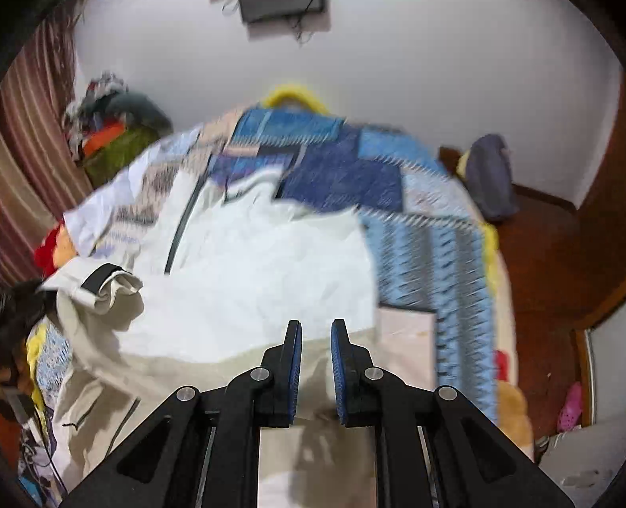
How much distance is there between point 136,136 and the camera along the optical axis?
1.171 m

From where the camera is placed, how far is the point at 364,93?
1.053m

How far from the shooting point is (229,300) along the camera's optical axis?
0.224 m

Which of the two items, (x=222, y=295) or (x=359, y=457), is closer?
(x=359, y=457)

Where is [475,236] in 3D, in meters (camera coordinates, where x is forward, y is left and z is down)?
(0.283, -0.225, -0.026)

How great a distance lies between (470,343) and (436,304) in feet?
0.200

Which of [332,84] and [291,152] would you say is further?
[332,84]

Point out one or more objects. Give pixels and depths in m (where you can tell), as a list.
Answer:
- wall [432,75]: 0.870 m
- jacket [254,265]: 0.240 m
- cuffed sleeve [111,285]
- patchwork bedspread [432,241]: 0.286 m

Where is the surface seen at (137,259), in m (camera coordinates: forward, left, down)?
(0.315, 0.279, 0.006)

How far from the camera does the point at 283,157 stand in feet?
1.618

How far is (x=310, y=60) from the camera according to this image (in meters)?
0.953

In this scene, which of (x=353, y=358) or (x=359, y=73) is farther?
(x=359, y=73)

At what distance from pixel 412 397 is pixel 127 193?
0.790m

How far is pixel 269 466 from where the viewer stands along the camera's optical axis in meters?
0.140

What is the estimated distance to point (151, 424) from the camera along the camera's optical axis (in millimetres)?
44

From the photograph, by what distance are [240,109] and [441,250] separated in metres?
0.615

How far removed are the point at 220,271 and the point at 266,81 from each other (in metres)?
1.286

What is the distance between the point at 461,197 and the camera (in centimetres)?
35.6
